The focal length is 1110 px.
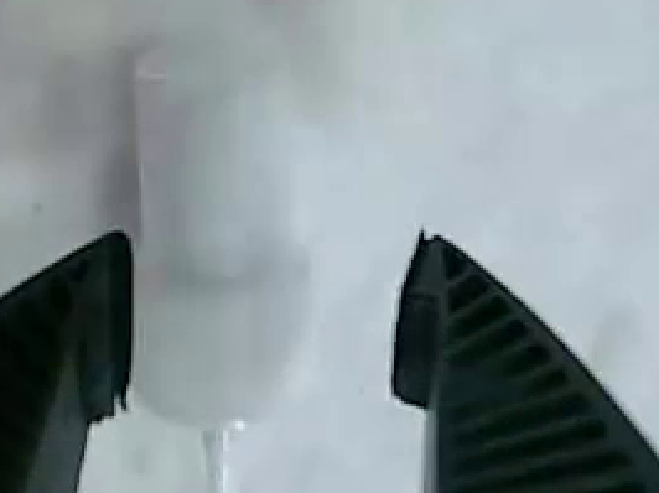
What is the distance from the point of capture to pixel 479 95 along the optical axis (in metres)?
0.159

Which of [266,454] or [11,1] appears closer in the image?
[11,1]

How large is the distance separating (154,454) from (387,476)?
36mm

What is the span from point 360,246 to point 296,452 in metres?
0.034

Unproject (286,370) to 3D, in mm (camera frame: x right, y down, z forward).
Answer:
(-6, 18, 163)

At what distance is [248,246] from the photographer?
15.7 centimetres

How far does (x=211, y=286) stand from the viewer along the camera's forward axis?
15.7 centimetres

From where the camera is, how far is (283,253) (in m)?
0.159

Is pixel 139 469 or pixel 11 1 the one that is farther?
pixel 139 469

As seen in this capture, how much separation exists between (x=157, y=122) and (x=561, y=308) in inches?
2.66

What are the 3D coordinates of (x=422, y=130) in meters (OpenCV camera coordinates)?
(0.013, -0.016, 0.159)

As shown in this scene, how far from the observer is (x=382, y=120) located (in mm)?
157

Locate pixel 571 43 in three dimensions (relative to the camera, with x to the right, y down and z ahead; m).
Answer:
(0.034, -0.029, 0.159)

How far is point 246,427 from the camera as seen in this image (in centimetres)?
16.8

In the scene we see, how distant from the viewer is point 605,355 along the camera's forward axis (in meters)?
0.177

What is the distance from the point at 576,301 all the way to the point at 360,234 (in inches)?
1.39

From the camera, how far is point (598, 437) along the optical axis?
0.107 metres

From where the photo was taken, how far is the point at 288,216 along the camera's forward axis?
0.158 metres

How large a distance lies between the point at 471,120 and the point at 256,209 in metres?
0.033

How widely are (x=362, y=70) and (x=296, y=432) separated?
56mm
